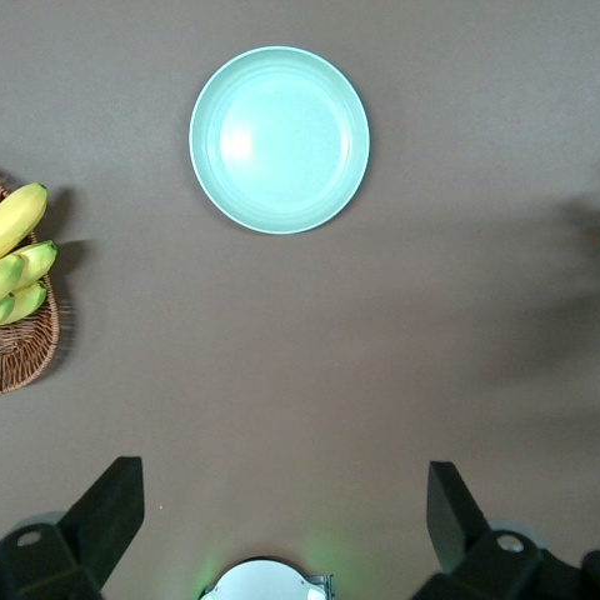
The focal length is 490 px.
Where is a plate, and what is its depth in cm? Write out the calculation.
Location: (280, 140)
Opposite edges: (279, 46), (279, 233)
Apparent size = 233 − 46 = 187 px
Physical size ≈ 19.9 cm
Depth = focal length × physical size ÷ apparent size = 490 × 19.9 ÷ 187 = 52.1 cm
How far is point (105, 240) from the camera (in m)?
0.580
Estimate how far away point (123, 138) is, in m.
0.550
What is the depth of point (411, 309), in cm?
61.6
